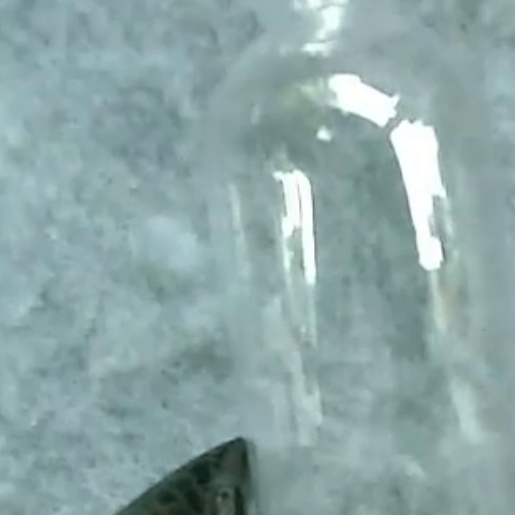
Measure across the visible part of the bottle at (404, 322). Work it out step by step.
Physical span ~ 4.9 cm
Endpoints: (235, 342), (514, 310)
Span in the image = sqrt((514 - 235)**2 + (342 - 310)**2) = 281 px
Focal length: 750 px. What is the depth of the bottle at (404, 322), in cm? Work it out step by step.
Depth = focal length * physical span / span in the image = 750 * 4.9 / 281 = 13.1 cm
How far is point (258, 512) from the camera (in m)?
0.127
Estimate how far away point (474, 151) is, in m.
0.129
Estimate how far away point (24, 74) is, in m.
0.123
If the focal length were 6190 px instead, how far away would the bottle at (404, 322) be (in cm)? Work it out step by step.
Depth = focal length * physical span / span in the image = 6190 * 4.9 / 281 = 107.9 cm
